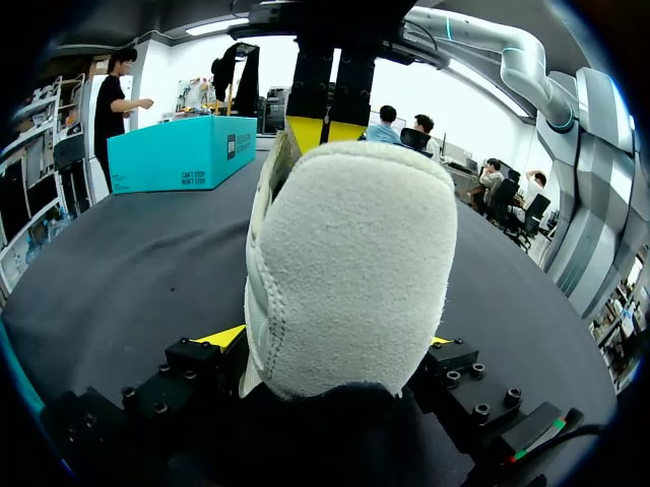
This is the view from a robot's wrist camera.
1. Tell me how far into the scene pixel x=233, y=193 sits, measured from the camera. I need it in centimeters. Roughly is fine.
~34 cm.
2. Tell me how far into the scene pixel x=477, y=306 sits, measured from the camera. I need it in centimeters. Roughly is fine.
~17 cm.
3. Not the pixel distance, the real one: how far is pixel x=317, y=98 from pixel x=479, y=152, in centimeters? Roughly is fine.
~436 cm.
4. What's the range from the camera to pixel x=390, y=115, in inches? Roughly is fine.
~69 in.
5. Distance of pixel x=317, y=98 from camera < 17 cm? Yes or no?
Yes.
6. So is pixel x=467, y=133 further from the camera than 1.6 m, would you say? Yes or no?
Yes.
